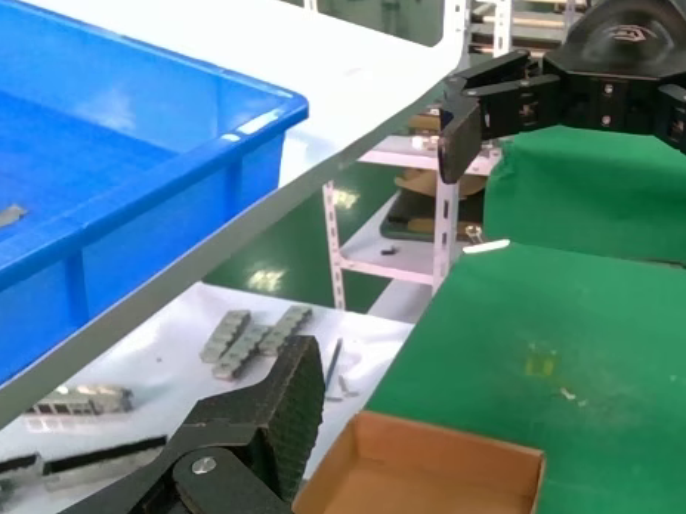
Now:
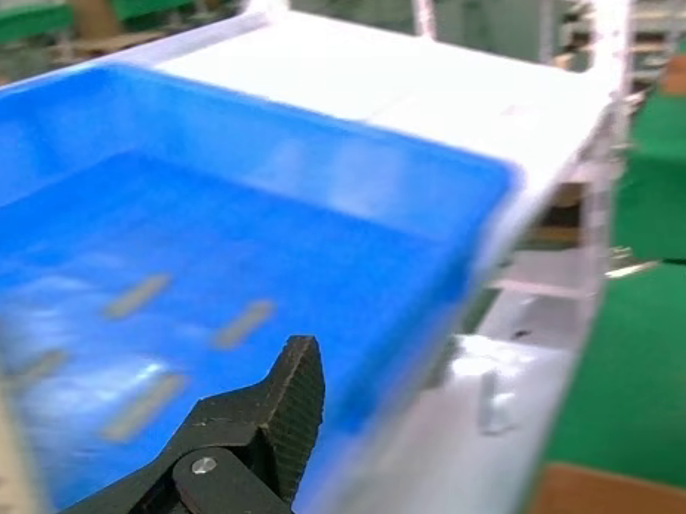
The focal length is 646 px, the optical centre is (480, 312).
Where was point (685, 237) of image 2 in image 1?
[556, 229]
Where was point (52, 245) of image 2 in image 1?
out of view
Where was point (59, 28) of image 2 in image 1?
out of view
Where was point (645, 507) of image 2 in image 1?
[451, 456]
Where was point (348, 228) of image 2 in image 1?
[138, 152]
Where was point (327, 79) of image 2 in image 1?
[165, 23]
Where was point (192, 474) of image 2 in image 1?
on the gripper
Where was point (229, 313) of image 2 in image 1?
out of view
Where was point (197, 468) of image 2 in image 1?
on the gripper
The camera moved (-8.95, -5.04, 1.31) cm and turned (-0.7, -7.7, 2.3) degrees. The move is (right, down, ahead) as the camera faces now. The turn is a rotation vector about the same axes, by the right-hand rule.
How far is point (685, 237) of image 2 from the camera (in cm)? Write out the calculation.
In image 1: (556, 229)
Lens distortion: small
Without the rotation = (556, 229) rotated by (0.7, 7.7, -2.3) degrees = (642, 214)
Disparity in x = 642 - 685 = -43 px
Pixels from centre = 642 - 480 = 162 px
Depth = (focal length · move right - pixels from centre · move ahead) / disparity = (646 · (-8.95) - 162 · 1.31) / (-43) = (-5781.7 - 212.22) / (-43) = -5993.92 / (-43) = 139.4 cm
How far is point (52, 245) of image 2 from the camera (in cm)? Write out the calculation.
In image 1: out of view, so can't triangulate
Estimated depth ≈ 42.2 cm
